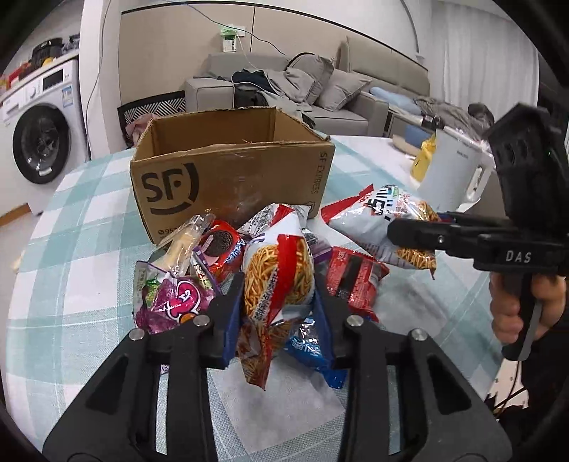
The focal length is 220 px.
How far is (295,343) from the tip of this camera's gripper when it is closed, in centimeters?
8.1

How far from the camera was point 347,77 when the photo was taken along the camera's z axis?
1577 millimetres

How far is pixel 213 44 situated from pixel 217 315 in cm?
217.5

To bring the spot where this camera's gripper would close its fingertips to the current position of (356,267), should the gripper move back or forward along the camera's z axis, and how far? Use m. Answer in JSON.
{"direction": "forward", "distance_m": 0.093}

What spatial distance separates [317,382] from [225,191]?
0.23m

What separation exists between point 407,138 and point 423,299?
1171 mm

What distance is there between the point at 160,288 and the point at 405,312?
27.1 cm

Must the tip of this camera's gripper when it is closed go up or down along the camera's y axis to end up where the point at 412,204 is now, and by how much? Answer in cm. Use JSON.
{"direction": "up", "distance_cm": 5.1}

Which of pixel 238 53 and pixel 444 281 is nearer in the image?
pixel 444 281

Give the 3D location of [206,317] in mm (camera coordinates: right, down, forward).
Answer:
(-29, 37, 77)

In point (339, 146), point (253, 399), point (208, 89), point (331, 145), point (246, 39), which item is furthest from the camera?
point (246, 39)

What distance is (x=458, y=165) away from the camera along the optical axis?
522 mm

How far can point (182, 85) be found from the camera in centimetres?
153.8

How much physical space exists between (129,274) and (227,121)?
0.30 metres

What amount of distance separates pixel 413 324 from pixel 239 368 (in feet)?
0.68

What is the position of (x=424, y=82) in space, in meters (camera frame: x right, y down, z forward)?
(2.538, -2.478, 2.597)

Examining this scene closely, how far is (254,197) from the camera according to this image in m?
0.28

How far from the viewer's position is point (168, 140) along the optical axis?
0.34m

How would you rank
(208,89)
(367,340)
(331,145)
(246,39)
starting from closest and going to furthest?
(367,340), (331,145), (208,89), (246,39)

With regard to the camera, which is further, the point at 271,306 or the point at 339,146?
the point at 339,146

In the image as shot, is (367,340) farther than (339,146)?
No

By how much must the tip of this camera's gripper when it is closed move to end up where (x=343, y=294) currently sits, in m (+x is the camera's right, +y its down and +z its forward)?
(0.065, 0.037, 0.077)

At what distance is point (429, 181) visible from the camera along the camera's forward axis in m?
0.67

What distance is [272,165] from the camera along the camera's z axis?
0.831 feet

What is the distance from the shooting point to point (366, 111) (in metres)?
1.69

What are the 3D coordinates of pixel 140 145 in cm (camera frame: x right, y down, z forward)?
(-18.0, -10.0, 22.8)

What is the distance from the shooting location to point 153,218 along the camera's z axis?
0.788ft
